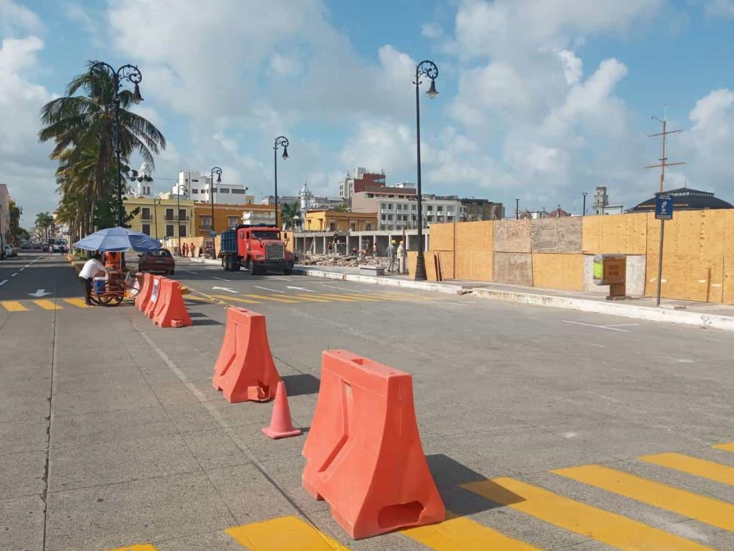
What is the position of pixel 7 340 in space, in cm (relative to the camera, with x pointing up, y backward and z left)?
(-121, -1189, 672)

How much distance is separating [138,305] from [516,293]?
11497mm

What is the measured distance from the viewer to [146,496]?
459cm

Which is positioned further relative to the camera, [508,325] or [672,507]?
[508,325]

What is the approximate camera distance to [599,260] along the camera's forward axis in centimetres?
1804

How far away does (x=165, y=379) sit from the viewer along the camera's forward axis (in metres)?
8.47

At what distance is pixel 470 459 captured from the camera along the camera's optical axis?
5384mm

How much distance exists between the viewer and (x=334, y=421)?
4605 mm

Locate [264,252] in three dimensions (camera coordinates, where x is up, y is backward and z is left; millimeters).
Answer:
(1293, -36181, 5793)

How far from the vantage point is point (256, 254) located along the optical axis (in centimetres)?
3649

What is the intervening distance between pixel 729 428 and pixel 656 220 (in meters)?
14.2

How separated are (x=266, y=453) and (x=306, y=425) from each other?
90 centimetres

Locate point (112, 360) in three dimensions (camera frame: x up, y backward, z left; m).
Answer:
(-1.32, -9.89, 3.95)

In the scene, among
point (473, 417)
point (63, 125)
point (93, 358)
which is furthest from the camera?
point (63, 125)

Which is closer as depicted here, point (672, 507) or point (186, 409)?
point (672, 507)

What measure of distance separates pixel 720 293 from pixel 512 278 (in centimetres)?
890

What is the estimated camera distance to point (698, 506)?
4.46 meters

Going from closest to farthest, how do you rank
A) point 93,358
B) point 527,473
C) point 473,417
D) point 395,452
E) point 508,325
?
point 395,452, point 527,473, point 473,417, point 93,358, point 508,325

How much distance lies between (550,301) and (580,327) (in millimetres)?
5066

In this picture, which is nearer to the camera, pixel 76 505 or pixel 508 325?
pixel 76 505

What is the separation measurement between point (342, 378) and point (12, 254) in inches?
3099

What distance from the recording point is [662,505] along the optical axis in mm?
4471

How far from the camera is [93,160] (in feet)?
143
